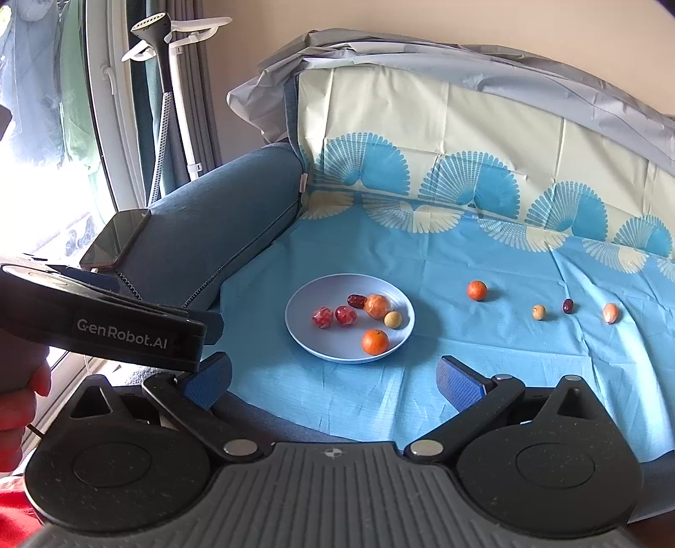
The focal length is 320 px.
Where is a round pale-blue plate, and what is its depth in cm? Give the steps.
Location: (338, 343)
Edge pixels: (285, 318), (414, 318)
Span in pixels = 414 - 285 = 129 px
True span ≈ 19.6 cm
Depth = focal length * true span / span in pixels = 320 * 19.6 / 129 = 48.6 cm
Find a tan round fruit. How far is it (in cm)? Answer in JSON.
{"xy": [392, 320], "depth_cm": 46.9}
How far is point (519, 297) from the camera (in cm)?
52.1
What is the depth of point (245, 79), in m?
0.935
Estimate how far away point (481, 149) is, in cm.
68.1
